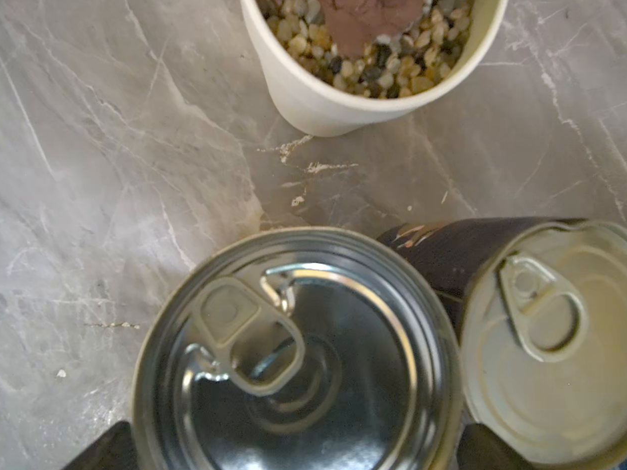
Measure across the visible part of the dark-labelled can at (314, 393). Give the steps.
Actual size: about 8.6 cm
Edge pixels: (133, 393), (460, 393)
Apparent size = 460 - 133 = 327 px
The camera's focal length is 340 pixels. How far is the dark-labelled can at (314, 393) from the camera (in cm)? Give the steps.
Depth = focal length * actual size / apparent size = 340 * 8.6 / 327 = 8.9 cm
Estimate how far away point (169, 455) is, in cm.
8.7
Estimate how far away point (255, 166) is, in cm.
19.2
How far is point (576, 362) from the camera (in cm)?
10.3
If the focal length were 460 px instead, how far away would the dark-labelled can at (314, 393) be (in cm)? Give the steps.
Depth = focal length * actual size / apparent size = 460 * 8.6 / 327 = 12.1 cm
